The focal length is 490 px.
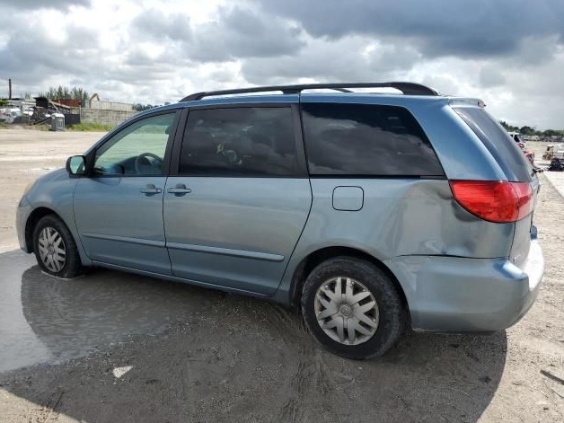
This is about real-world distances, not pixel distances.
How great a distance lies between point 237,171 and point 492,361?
222cm

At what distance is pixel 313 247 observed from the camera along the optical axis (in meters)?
3.28

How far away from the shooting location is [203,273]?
3.88m

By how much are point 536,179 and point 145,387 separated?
9.92ft

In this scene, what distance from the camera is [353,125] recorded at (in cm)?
324

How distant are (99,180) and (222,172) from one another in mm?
1416

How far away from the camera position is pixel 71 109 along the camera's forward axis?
63698 millimetres

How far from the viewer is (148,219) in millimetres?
4055

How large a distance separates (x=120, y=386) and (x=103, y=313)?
1204 millimetres

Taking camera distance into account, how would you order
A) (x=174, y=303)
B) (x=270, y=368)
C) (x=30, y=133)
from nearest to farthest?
(x=270, y=368) → (x=174, y=303) → (x=30, y=133)

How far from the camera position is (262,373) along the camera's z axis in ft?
10.3

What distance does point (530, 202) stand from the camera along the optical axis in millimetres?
3063

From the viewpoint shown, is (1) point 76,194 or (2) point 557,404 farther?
(1) point 76,194

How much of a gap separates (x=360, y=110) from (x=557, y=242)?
5073 mm

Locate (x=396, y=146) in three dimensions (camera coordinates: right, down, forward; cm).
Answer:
(71, -40, 306)

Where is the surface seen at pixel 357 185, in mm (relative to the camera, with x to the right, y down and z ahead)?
(481, -165, 3124)

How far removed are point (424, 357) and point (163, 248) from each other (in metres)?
2.17

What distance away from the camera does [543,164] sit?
2739 centimetres

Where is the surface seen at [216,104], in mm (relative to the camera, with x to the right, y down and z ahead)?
(-509, -836, 3860)

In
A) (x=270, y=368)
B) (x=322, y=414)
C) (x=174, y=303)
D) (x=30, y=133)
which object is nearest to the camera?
(x=322, y=414)

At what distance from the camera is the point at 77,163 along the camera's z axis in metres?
4.57

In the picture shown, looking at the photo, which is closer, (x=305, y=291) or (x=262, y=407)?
(x=262, y=407)

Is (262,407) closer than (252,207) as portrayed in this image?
Yes
